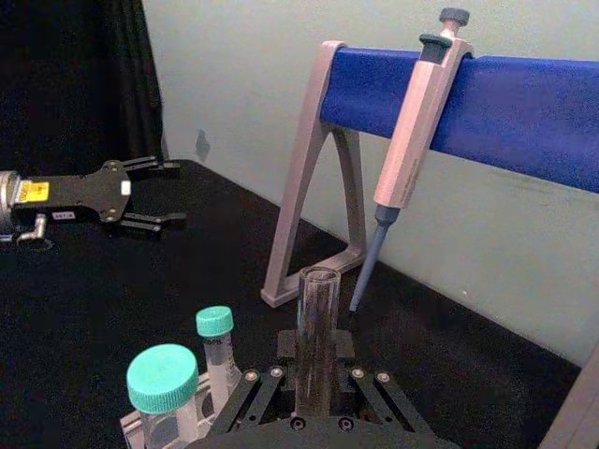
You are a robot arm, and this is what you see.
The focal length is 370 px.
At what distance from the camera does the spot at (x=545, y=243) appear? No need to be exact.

0.35 m

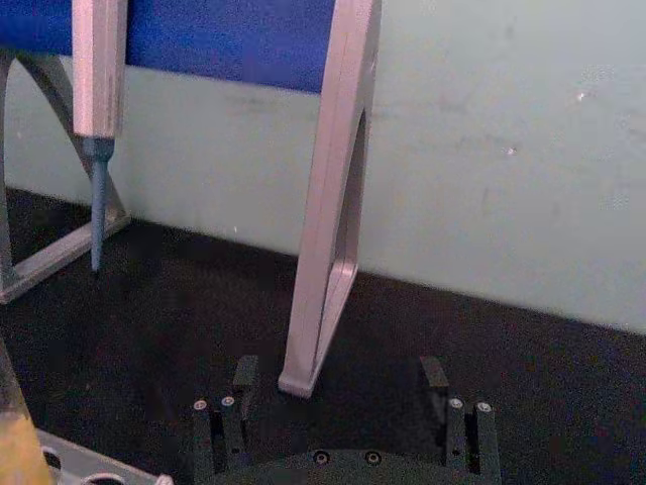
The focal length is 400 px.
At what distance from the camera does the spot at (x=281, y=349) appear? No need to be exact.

0.33 m

